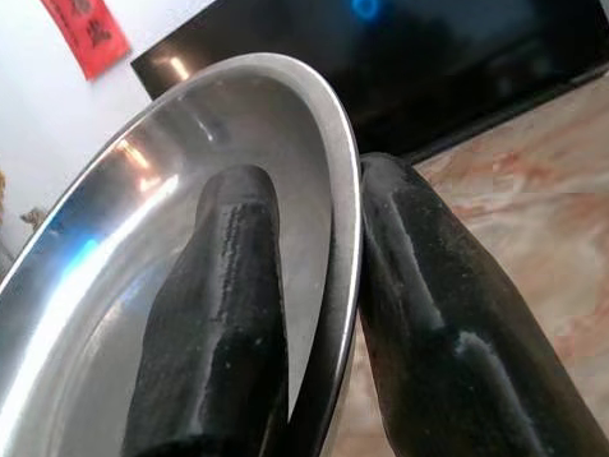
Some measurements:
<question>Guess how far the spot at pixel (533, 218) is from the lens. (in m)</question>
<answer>0.547 m</answer>
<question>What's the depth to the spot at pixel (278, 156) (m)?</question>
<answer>0.148 m</answer>
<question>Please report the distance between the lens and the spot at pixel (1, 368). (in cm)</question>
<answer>20.1 cm</answer>
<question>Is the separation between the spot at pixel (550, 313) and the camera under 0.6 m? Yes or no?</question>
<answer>Yes</answer>
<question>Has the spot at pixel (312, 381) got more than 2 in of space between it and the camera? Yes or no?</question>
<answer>Yes</answer>
